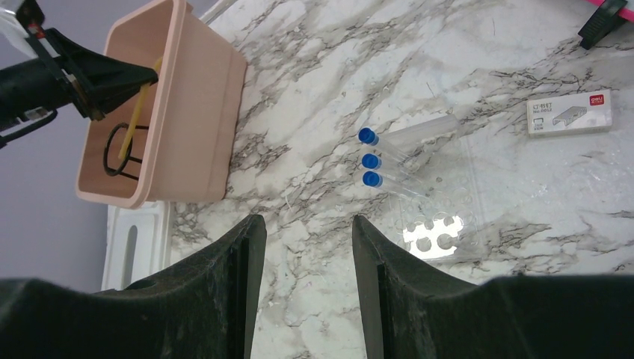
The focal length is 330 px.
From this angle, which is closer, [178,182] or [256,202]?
[178,182]

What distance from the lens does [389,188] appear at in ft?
1.180

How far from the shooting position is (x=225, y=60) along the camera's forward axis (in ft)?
1.604

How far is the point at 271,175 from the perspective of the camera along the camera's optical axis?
1.522 feet

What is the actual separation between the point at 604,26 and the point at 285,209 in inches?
14.36

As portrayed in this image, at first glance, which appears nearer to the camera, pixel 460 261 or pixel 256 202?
pixel 460 261

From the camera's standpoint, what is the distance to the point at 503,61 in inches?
12.32

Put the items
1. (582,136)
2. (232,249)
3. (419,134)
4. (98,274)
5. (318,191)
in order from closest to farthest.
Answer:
(232,249)
(582,136)
(419,134)
(318,191)
(98,274)

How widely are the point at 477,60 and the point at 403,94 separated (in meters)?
0.081

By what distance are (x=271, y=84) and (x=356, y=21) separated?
0.154 meters

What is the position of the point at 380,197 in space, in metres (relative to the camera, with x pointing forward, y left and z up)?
(0.363, -0.069, -0.017)

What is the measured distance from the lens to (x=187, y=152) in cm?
43.6

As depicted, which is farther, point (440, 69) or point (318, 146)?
point (318, 146)

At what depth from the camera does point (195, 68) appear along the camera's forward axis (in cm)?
43.8

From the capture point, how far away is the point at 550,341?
3.0cm

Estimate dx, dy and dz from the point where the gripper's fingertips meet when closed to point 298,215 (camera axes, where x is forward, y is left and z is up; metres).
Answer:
(0.276, 0.021, -0.025)

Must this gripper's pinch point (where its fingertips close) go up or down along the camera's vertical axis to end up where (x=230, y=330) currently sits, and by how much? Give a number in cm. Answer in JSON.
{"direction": "down", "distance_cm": 2.3}

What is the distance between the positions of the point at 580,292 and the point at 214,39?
51.6cm

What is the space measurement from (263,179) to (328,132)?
12.3cm

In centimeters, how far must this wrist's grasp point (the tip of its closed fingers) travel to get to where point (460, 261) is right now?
21.7

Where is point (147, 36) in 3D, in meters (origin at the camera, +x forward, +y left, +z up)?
(0.528, 0.282, 0.239)

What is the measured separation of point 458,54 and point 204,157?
1.145 ft

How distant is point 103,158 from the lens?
47.2cm

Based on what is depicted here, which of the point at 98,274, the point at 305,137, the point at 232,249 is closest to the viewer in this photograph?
the point at 232,249

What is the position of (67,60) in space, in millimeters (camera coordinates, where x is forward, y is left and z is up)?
(370, 290, 139)

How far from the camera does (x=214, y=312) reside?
0.078 metres

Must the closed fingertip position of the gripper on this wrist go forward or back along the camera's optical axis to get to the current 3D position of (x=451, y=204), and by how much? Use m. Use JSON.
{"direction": "forward", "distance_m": 0.170}
